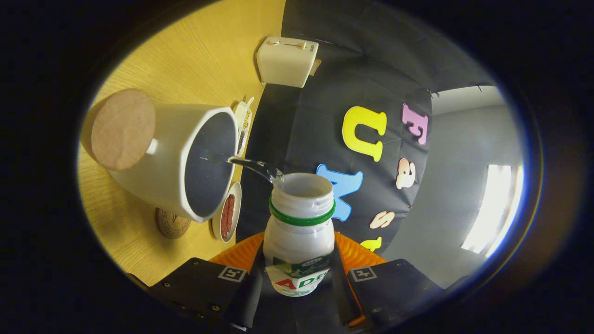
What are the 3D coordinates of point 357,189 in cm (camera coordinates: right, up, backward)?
(34.0, -12.0, -88.6)

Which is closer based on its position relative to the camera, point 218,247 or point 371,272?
point 371,272

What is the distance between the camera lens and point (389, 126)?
92.8 cm

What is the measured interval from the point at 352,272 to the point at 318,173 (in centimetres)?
75.5

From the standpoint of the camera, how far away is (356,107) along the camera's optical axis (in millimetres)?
848

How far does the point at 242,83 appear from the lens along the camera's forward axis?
1.047 ft

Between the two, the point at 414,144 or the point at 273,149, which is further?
the point at 414,144

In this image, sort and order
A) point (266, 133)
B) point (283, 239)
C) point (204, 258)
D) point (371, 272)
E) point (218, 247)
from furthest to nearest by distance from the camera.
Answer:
point (266, 133) → point (218, 247) → point (204, 258) → point (283, 239) → point (371, 272)

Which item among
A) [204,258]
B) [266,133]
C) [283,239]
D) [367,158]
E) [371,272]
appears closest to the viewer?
[371,272]

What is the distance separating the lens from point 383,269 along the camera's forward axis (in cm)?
6.3

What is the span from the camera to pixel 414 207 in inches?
41.44

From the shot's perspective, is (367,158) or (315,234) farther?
(367,158)

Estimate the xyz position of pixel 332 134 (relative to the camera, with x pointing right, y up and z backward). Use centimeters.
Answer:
(17.0, 24.8, -81.6)

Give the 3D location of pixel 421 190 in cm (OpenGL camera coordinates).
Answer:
(107.6, -18.5, -105.2)

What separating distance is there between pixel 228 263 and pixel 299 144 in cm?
74.0

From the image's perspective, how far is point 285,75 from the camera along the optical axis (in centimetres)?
43.0

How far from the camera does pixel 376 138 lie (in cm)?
89.9

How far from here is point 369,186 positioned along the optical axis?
90.6cm

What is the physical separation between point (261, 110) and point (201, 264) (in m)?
0.803

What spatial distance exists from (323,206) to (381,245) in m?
1.358

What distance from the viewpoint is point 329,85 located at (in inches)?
31.17

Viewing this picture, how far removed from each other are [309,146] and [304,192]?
0.717m

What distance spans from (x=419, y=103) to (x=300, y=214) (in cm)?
171.4
